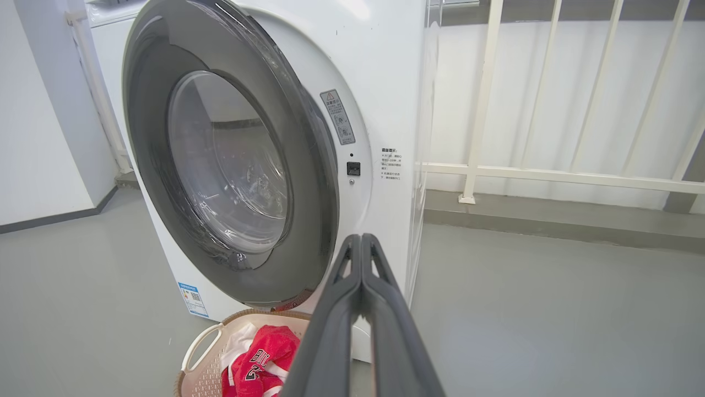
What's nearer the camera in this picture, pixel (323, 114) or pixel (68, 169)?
pixel (323, 114)
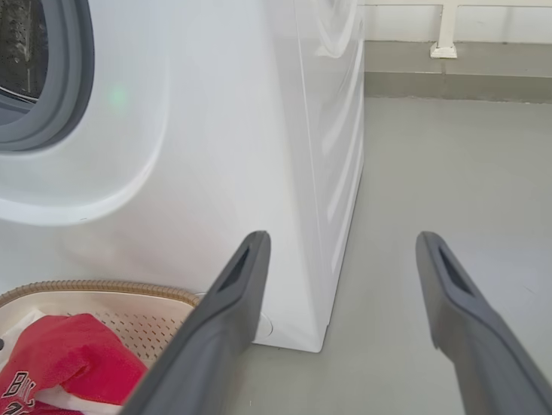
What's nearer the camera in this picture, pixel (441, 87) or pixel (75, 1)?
pixel (75, 1)
